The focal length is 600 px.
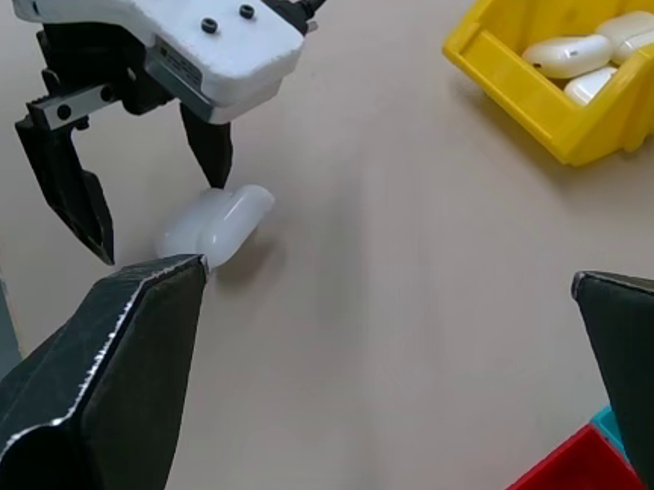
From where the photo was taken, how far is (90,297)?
0.249 feet

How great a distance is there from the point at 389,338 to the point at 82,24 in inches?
7.09

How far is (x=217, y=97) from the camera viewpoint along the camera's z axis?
20.3cm

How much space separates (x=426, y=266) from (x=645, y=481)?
0.214 metres

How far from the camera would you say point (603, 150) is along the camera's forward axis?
0.321 metres

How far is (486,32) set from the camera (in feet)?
1.136

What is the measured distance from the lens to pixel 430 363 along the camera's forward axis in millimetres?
259

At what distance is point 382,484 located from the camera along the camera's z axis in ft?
0.737

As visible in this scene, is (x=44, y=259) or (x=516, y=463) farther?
(x=44, y=259)

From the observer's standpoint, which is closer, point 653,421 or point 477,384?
point 653,421

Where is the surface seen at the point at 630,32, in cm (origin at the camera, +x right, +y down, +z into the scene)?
(19.7, -13.9, 37.4)

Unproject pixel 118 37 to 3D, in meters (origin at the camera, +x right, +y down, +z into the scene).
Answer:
(-0.082, -0.082, 0.234)

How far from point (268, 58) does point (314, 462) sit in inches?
6.01

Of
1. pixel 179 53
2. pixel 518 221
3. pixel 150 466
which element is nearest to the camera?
pixel 150 466

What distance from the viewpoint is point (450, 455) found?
0.757 feet

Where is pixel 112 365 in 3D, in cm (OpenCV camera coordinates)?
(-2.3, 1.3, 6.4)

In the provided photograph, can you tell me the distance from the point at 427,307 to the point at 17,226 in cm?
22.2

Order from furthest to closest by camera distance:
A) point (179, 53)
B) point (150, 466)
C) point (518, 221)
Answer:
point (518, 221) > point (179, 53) > point (150, 466)

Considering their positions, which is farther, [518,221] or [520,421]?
[518,221]

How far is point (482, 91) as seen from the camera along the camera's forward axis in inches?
14.80

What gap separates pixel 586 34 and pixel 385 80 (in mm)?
144

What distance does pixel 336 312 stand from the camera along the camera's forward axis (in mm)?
279

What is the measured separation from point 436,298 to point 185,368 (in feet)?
0.667
